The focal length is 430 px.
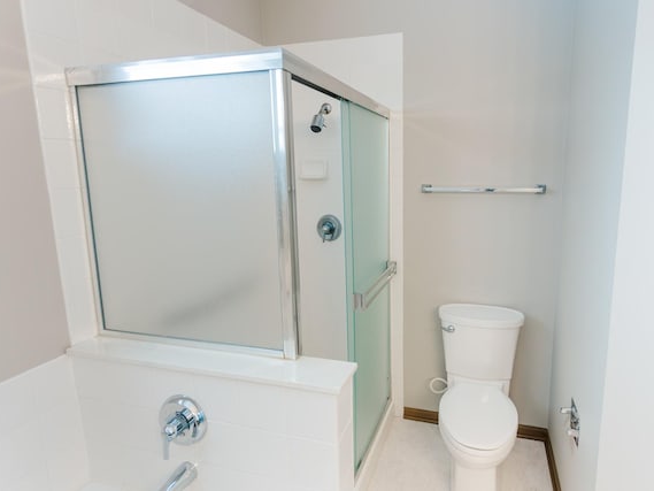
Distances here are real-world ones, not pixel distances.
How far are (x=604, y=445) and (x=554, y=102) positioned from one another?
150 centimetres

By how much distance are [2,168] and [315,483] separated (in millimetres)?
1294

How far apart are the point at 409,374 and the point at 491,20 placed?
6.36 ft

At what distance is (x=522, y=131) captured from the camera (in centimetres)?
211

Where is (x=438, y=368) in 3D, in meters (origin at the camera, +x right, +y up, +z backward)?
(0.64, -0.71, -2.48)

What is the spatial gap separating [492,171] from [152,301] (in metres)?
1.70

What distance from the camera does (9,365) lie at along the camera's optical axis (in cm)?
132

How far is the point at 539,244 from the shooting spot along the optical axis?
7.11 feet

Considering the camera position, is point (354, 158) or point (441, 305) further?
point (441, 305)

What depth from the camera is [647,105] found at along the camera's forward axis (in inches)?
45.4

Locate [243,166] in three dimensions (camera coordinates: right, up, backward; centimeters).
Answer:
(-25, 24, -132)

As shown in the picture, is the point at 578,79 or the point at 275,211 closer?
the point at 275,211

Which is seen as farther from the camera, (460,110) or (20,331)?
(460,110)

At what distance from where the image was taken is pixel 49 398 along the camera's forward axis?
1451mm

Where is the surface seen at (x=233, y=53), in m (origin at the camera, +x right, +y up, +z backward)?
(-0.26, 0.55, -1.24)

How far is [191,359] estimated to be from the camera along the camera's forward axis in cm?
140

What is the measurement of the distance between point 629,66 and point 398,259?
1.45m

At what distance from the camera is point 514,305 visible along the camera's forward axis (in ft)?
7.43

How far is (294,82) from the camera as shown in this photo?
1.32 meters

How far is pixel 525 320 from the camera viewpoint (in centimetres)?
226

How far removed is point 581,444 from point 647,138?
1.11m

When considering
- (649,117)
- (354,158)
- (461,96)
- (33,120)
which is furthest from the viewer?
(461,96)

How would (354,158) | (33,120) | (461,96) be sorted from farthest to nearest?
(461,96), (354,158), (33,120)
